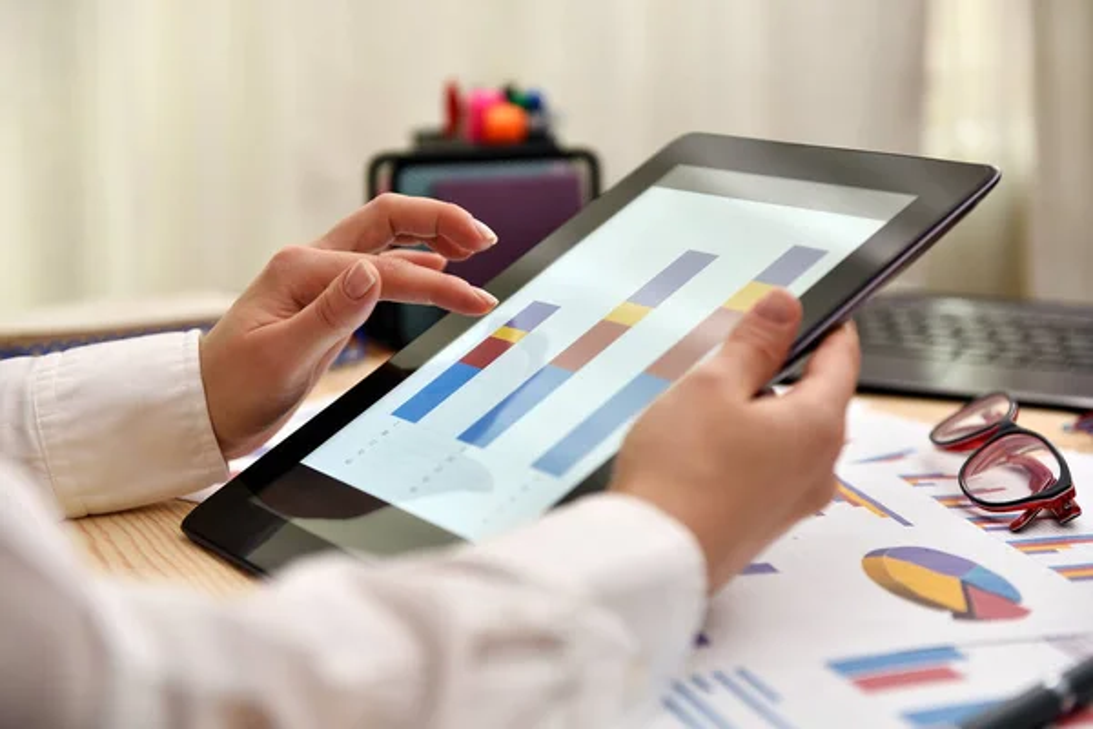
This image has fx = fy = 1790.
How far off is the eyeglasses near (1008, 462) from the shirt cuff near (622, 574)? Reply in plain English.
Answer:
Straight line: 32.2 cm.
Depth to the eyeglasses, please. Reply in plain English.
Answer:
Estimated at 87.0 cm.
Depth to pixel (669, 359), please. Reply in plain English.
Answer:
Approximately 75.4 cm.
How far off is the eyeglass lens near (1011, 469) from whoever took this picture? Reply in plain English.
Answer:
Roughly 87.3 cm from the viewpoint.
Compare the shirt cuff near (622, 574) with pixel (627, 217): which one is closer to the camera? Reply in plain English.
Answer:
The shirt cuff near (622, 574) is in front.
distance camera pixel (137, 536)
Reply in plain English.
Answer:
It's roughly 80.8 cm from the lens.
